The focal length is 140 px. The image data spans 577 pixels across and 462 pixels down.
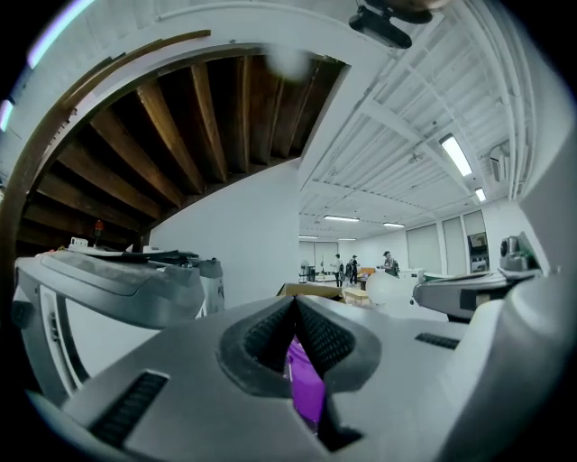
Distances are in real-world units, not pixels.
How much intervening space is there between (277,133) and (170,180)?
3.752ft

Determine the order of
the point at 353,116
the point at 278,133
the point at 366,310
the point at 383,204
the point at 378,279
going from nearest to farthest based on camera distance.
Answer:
the point at 366,310
the point at 378,279
the point at 353,116
the point at 278,133
the point at 383,204

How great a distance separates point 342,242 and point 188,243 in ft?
16.831

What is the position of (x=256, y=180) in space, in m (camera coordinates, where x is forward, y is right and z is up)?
(1.543, -0.422, 0.580)

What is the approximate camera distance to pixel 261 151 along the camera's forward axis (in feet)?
4.355

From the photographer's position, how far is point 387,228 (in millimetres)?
4443

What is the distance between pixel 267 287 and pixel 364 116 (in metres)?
2.204

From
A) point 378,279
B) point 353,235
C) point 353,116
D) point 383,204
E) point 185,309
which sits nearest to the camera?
point 378,279

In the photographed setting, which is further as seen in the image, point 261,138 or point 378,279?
point 261,138

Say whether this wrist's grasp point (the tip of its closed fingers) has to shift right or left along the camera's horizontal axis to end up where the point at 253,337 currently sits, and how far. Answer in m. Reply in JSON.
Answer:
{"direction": "left", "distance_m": 0.027}

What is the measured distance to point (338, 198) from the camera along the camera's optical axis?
3.116 m

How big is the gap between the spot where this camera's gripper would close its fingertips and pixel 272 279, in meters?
1.451

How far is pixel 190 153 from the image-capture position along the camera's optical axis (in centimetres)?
89.4

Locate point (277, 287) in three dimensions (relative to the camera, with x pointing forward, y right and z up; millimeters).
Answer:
(1456, -165, -653)

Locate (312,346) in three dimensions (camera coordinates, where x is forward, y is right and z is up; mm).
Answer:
(73, 14, -77)

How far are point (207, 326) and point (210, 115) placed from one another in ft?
3.704

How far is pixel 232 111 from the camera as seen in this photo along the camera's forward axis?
0.731 metres

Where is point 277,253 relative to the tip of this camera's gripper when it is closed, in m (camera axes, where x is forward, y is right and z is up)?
(1.408, -0.174, -0.215)

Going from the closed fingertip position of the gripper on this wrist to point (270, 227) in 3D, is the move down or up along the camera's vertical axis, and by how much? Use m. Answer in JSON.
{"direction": "up", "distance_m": 0.072}

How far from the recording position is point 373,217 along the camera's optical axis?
13.498 ft

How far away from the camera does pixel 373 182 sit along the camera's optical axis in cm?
241.0

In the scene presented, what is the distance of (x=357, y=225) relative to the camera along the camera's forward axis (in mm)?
4273

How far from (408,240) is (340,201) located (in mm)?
3773

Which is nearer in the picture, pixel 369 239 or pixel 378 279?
pixel 378 279

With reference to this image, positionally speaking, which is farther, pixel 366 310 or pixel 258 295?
pixel 258 295

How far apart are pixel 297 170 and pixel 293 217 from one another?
2.287 ft

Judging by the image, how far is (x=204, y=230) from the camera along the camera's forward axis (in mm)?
1291
